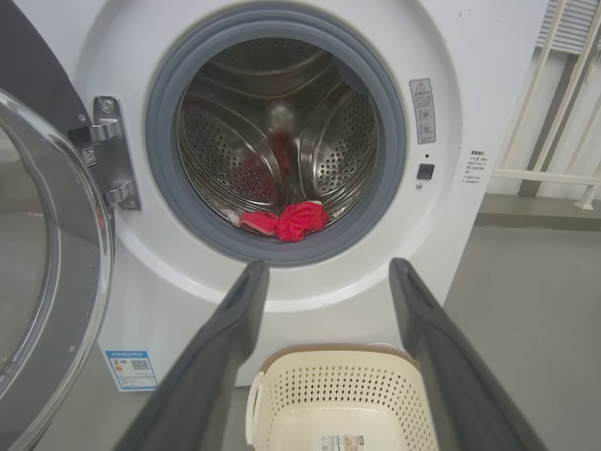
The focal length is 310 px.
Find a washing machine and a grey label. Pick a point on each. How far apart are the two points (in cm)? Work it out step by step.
Washing machine: at (140, 119), depth ≈ 36.1 cm
Grey label: at (421, 85), depth ≈ 38.4 cm
Difference in the image plane ≈ 35.0 cm
Depth difference = 38.4 - 36.1 = 2.3 cm
Straight-line distance = sqrt(difference in the image plane^2 + depth difference^2) = sqrt(35.0^2 + 2.3^2) = 35.1 cm
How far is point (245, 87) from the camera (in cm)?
67.0
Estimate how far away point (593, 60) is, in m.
1.334
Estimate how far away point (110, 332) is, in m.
0.489
